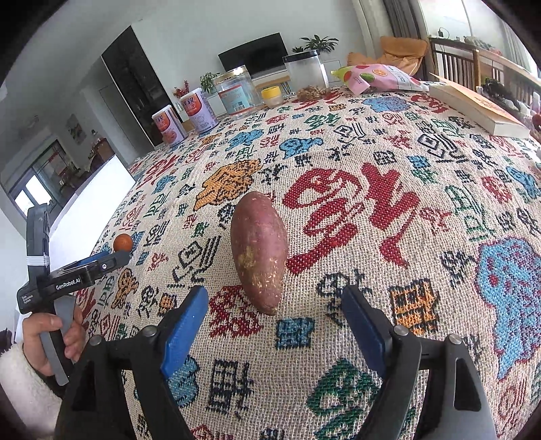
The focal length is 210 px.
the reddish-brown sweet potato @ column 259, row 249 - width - 0.038 m
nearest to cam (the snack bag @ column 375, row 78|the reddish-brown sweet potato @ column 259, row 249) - the reddish-brown sweet potato
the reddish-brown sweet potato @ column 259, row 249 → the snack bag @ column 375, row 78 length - 0.432 m
